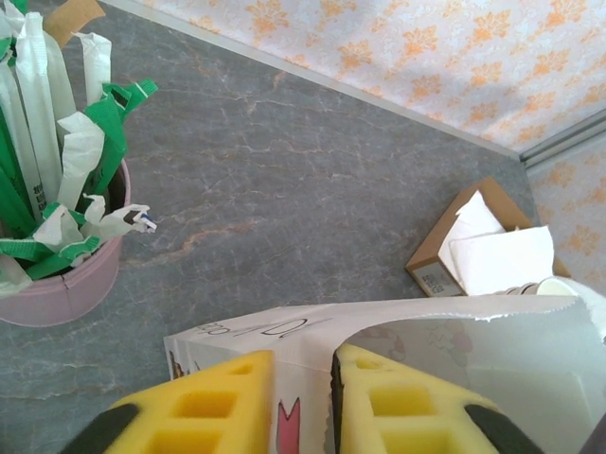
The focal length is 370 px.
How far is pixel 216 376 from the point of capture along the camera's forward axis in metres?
0.074

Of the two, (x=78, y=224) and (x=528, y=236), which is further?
(x=528, y=236)

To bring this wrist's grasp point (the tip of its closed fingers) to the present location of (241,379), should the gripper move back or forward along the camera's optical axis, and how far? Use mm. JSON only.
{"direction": "back", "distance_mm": 21}

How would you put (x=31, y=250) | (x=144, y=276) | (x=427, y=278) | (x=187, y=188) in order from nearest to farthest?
(x=31, y=250) → (x=144, y=276) → (x=187, y=188) → (x=427, y=278)

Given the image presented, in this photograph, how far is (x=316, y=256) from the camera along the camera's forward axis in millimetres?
442

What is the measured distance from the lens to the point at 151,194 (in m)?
0.374

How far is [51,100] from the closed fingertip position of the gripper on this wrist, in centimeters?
15.9

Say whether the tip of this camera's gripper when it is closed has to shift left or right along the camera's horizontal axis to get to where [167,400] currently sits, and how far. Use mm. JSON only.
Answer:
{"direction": "left", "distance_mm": 24}

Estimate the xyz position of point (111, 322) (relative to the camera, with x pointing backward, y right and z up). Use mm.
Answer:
(-319, -162, -81)

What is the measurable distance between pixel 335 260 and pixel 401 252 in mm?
113

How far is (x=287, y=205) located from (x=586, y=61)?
535 millimetres

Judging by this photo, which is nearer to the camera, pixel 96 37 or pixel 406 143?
pixel 96 37

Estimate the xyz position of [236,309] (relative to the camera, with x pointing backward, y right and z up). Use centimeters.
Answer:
(-37.4, -6.3, -8.2)

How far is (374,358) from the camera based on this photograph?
3.21 inches

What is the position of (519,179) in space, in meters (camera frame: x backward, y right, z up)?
(-0.730, 0.437, 0.096)

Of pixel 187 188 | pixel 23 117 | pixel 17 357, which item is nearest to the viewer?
pixel 23 117

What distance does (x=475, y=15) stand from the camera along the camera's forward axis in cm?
50.1

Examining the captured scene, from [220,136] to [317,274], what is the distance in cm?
19.8

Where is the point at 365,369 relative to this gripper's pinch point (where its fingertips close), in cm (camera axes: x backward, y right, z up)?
(1.6, 1.3, 0.5)

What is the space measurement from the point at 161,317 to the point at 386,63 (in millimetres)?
487

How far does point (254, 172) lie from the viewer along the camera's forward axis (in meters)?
0.442

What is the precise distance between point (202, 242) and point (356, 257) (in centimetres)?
19.4

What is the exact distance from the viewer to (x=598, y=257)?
67.4cm

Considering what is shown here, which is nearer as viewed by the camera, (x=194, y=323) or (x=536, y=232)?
(x=194, y=323)

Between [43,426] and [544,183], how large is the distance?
90.6 cm

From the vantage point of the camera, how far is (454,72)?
1.943 feet

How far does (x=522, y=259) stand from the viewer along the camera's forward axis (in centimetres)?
57.9
